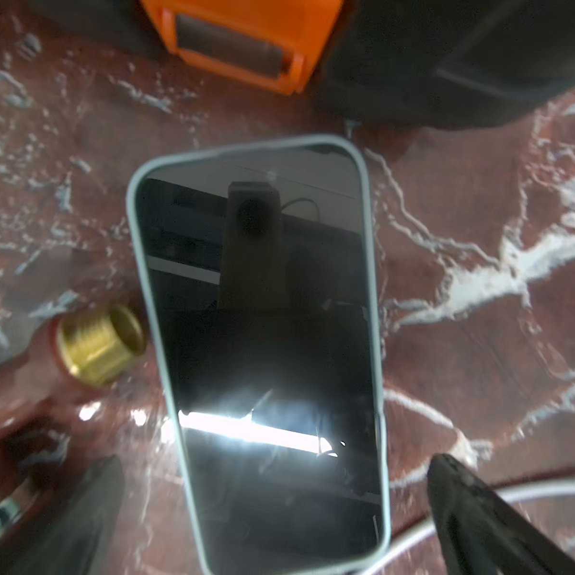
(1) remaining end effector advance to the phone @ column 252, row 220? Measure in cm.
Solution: Roughly 3.7 centimetres
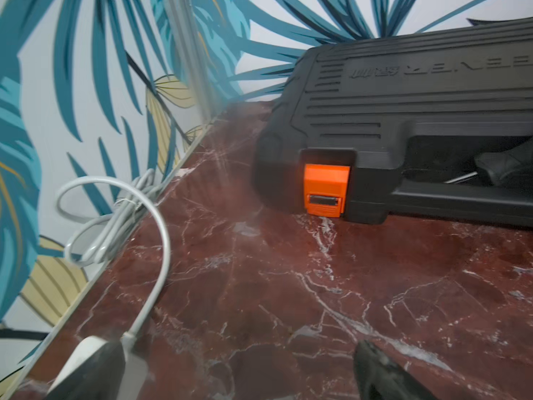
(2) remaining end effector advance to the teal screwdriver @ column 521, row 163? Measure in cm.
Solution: Roughly 10.1 centimetres
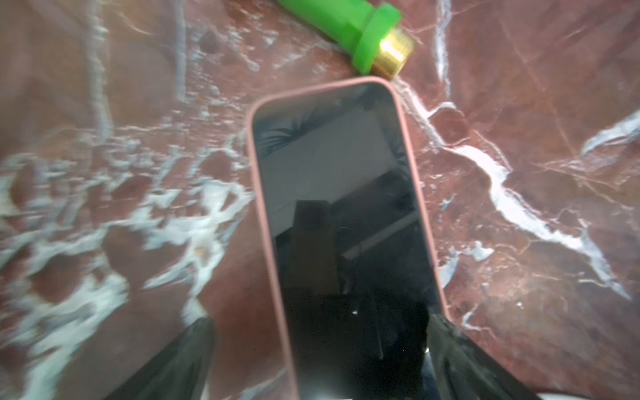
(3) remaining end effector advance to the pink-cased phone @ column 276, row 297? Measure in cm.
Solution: Roughly 1.4 centimetres
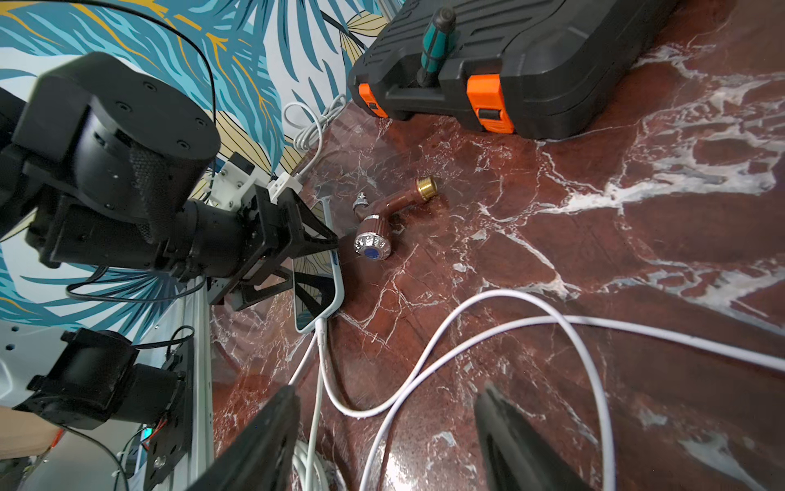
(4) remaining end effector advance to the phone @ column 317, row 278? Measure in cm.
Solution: Roughly 19.3 centimetres
